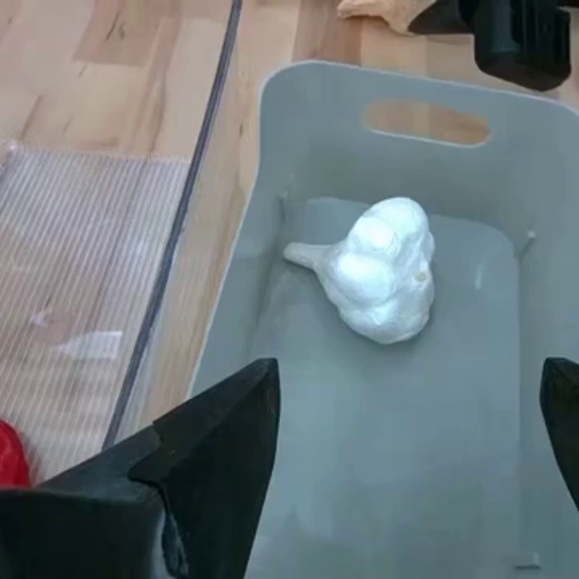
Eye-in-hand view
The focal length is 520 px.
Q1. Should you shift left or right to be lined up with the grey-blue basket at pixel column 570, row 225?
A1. right

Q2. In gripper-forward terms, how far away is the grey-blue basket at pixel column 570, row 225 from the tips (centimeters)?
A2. 11.3cm

